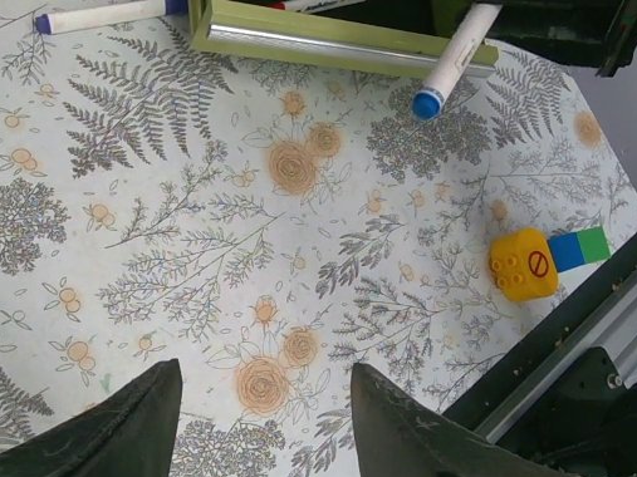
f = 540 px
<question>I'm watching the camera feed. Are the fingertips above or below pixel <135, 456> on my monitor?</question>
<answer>Above.</answer>
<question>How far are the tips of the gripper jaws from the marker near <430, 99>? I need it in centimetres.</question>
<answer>19.6 cm.</answer>
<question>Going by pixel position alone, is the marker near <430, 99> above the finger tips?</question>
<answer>Yes.</answer>
